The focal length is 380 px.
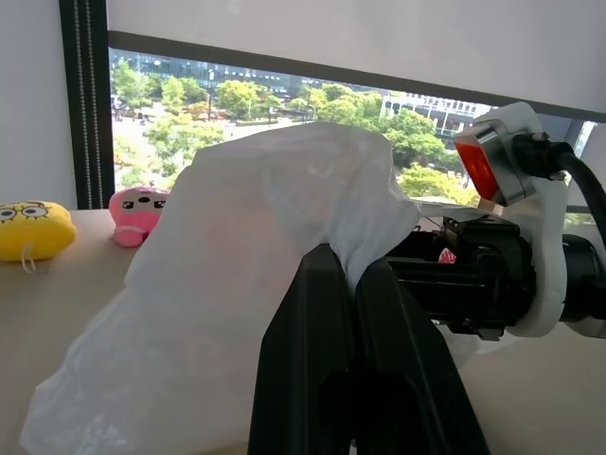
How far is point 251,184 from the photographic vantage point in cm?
12.4

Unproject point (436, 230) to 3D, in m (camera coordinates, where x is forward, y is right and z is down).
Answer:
(0.191, 0.068, 0.001)

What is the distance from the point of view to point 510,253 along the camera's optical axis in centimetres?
16.4

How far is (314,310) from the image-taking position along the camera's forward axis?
0.067 metres

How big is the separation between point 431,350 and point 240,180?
0.084m

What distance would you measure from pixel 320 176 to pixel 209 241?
4.5 cm

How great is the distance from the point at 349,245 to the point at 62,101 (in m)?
0.641

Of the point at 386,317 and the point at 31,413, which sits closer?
the point at 386,317

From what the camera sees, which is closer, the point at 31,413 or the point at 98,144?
the point at 31,413

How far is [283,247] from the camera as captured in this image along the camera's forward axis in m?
0.117

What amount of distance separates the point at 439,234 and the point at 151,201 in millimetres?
332

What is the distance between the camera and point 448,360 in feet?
0.203

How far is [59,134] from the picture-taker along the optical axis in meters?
0.579

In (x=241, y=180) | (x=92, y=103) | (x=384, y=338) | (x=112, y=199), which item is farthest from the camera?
(x=92, y=103)

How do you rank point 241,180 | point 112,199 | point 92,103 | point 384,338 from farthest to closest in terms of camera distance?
point 92,103, point 112,199, point 241,180, point 384,338

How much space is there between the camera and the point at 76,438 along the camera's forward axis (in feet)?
0.448

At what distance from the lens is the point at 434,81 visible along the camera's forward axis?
0.824 metres

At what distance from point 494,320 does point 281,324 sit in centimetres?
13.4

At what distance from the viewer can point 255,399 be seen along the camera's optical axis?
60 millimetres

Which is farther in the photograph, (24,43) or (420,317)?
(24,43)

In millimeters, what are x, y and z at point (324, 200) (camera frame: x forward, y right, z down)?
(109, 6, -8)

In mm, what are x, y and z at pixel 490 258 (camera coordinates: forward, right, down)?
(163, 82, 13)
